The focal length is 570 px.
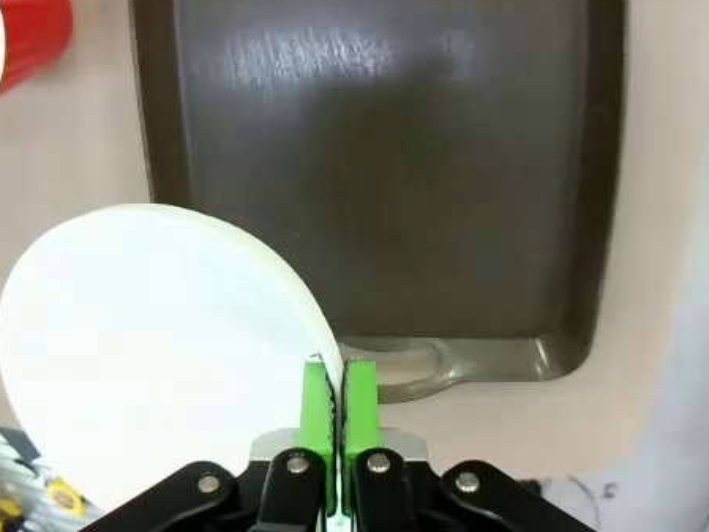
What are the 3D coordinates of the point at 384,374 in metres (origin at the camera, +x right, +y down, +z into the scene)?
(0.021, 0.077, 0.398)

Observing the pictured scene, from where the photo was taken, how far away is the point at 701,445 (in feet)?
5.047

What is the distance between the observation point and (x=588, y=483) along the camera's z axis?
5.326ft

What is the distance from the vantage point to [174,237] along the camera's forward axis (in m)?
0.153

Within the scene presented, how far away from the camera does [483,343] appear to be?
15.54 inches

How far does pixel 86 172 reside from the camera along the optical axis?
14.61 inches

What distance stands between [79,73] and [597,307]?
0.379 m

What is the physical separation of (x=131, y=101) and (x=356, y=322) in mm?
215

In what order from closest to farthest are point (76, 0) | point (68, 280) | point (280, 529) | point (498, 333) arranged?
point (280, 529), point (68, 280), point (76, 0), point (498, 333)

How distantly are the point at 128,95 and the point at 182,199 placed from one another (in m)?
0.079

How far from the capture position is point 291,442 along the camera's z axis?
0.382ft

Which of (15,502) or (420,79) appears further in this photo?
(15,502)

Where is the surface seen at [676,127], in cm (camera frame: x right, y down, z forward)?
(20.9, -8.7, 32.2)

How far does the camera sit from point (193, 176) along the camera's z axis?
0.363 m

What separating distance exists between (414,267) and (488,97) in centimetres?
12.1

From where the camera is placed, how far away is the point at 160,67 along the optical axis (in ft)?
1.060

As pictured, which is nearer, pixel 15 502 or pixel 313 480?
pixel 313 480

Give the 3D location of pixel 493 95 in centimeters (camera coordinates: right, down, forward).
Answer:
(8.4, -10.1, 32.5)

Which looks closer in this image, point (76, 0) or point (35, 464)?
point (76, 0)

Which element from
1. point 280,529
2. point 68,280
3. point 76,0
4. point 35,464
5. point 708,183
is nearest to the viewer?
point 280,529

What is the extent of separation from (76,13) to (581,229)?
364mm

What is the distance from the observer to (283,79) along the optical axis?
0.332m

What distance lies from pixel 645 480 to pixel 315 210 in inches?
68.52
